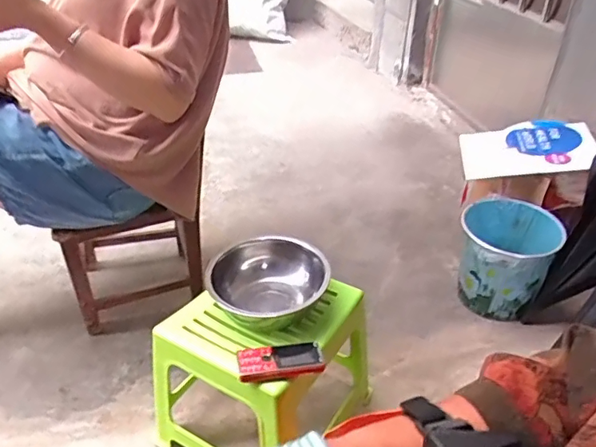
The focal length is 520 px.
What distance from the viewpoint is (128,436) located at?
0.988 metres

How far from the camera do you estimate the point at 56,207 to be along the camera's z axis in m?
0.956

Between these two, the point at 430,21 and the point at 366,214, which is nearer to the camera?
the point at 366,214

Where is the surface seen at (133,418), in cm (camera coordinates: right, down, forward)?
(-32.5, 38.5, 102.3)

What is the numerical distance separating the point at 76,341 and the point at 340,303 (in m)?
0.668

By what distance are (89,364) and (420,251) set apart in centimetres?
83.9

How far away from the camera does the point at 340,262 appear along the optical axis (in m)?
1.481

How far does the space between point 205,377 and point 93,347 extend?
19.20 inches

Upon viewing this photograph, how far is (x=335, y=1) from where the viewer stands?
2.422 metres

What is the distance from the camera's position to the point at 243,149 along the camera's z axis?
1.781 meters

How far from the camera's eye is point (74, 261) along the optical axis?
1.063 metres

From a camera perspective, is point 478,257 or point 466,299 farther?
point 466,299

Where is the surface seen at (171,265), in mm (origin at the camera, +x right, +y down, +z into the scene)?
(-339, 112, 1392)

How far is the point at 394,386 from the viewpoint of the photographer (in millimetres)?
1042

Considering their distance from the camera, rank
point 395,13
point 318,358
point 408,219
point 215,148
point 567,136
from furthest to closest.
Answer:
point 395,13, point 215,148, point 408,219, point 567,136, point 318,358

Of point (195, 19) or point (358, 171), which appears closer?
point (195, 19)

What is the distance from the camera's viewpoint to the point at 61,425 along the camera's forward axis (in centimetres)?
101.0

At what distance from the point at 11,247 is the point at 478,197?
4.135ft

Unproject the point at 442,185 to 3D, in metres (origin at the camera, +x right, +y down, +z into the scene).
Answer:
(0.435, -0.114, 1.567)

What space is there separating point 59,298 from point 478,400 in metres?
1.125

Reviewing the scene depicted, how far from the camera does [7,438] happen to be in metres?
0.989

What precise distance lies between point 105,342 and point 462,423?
994mm

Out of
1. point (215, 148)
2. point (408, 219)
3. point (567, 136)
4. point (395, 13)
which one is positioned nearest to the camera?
point (567, 136)
